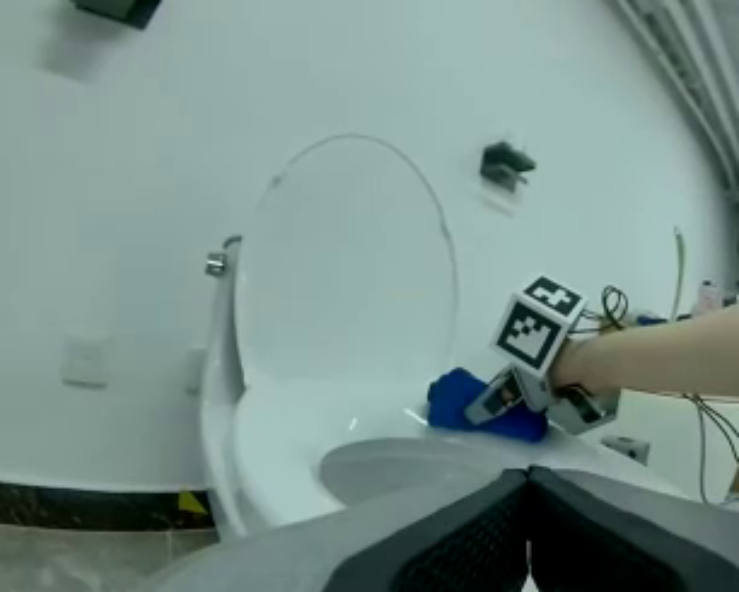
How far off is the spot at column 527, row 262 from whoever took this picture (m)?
It's roughly 1.198 m from the lens.
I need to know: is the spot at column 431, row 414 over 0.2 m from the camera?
Yes.
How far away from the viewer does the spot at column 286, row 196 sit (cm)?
It's about 54.2 cm away.
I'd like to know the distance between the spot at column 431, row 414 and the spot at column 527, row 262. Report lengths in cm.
About 92.5 cm apart.
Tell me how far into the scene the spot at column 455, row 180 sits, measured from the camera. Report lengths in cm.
The spot at column 455, row 180 sits about 103.9 cm away.
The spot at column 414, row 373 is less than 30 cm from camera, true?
No.
